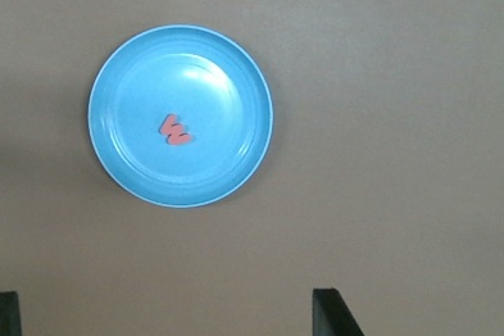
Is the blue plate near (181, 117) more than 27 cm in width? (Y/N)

N

